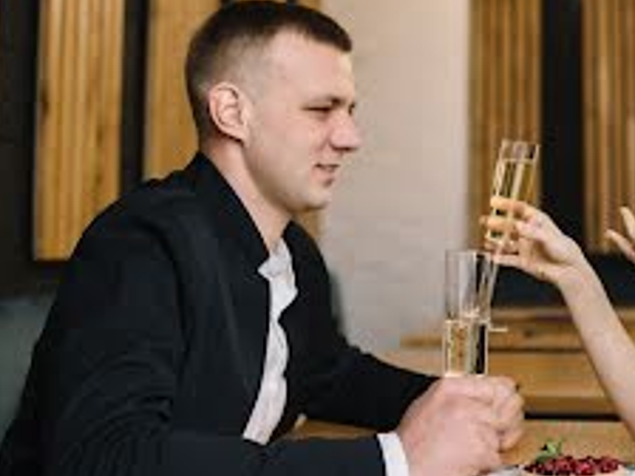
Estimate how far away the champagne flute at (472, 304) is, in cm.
180.9
